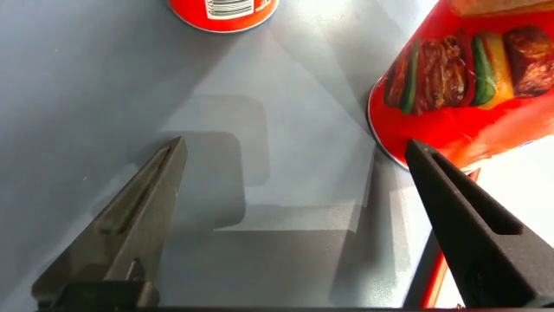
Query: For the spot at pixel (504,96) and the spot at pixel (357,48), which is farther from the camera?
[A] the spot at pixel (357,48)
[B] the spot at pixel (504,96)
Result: [A]
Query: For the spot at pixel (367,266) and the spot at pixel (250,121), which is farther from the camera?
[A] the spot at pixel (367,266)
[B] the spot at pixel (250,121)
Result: [B]
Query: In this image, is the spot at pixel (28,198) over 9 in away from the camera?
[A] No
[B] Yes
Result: [A]
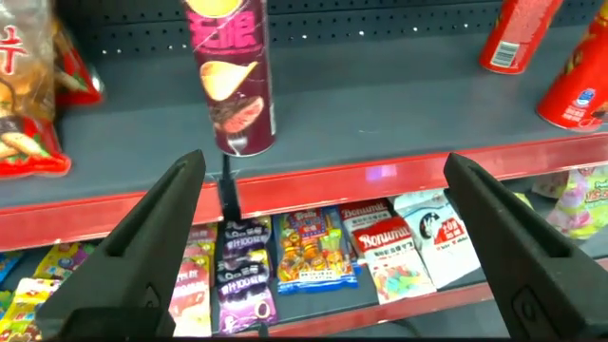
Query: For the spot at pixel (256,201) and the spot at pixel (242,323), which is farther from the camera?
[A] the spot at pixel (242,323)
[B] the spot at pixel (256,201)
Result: [A]
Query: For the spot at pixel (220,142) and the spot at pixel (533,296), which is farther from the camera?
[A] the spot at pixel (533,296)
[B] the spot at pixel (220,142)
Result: [B]
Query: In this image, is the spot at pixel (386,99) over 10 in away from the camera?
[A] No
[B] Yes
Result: [B]
